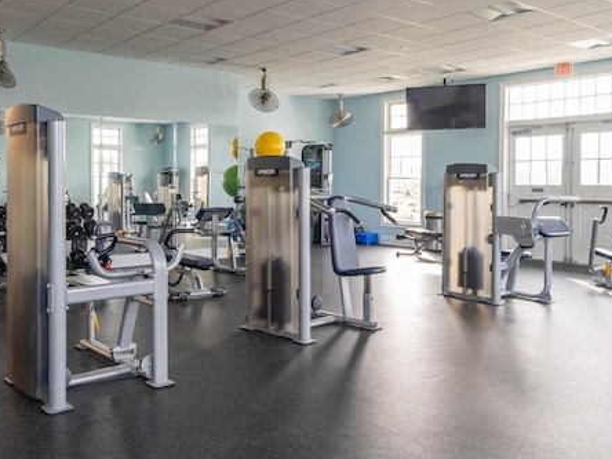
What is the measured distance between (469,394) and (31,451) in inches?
90.4

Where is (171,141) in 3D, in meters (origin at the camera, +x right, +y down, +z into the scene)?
(-2.01, -1.32, 9.59)

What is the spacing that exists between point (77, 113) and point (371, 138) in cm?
611

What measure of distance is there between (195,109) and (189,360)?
6.27 metres

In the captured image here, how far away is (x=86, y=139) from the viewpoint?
8.59m

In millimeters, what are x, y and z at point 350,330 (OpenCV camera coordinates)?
(358, 812, 5255)

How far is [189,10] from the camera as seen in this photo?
21.7ft

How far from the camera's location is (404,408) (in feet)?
11.2

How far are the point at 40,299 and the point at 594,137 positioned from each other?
868 centimetres

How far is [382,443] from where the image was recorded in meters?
2.94

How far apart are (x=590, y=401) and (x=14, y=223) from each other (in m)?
3.28

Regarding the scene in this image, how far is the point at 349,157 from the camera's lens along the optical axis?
1325 cm

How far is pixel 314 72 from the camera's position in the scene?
10.2m

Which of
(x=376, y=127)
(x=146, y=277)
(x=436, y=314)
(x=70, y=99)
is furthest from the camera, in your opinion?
(x=376, y=127)

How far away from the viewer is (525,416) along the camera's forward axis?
333 cm

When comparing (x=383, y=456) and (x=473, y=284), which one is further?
(x=473, y=284)

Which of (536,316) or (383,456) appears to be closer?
(383,456)

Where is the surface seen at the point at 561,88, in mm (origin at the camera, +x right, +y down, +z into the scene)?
(3871, -2135, 10093)

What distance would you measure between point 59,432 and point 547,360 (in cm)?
312

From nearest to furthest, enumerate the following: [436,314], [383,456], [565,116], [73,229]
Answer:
[383,456] → [436,314] → [73,229] → [565,116]

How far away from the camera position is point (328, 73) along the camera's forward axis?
406 inches

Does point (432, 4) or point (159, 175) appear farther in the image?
point (159, 175)

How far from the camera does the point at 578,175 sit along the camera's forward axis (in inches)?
391
